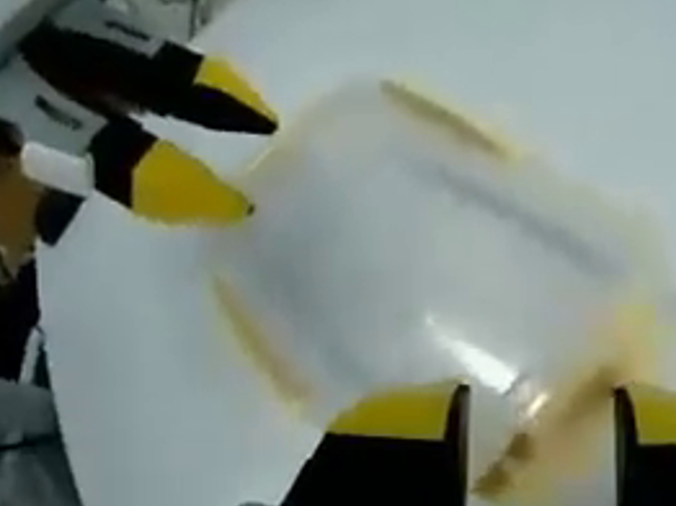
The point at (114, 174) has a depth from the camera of 0.201 meters.
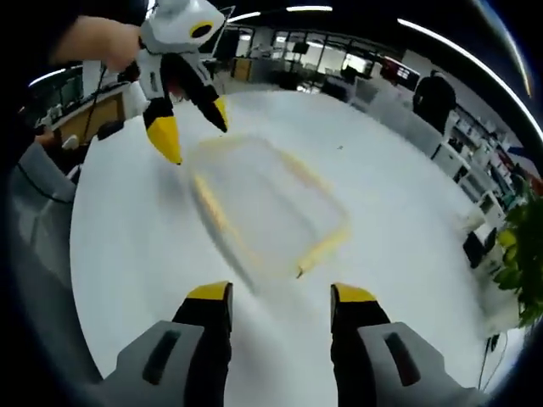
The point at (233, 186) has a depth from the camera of 0.257 meters.
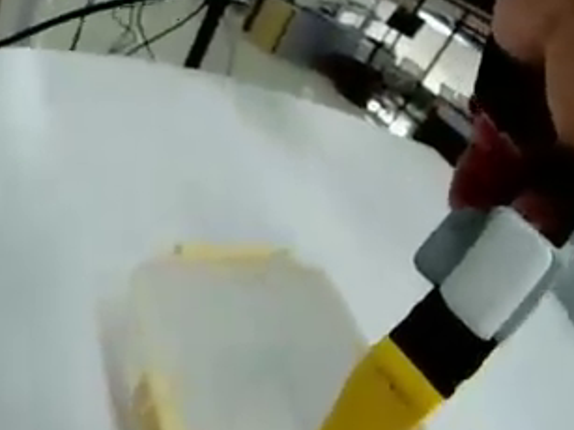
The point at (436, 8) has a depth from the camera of 4.911 meters.
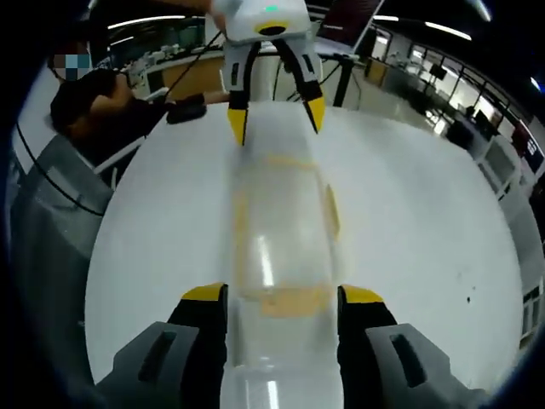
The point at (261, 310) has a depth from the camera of 0.149 meters.
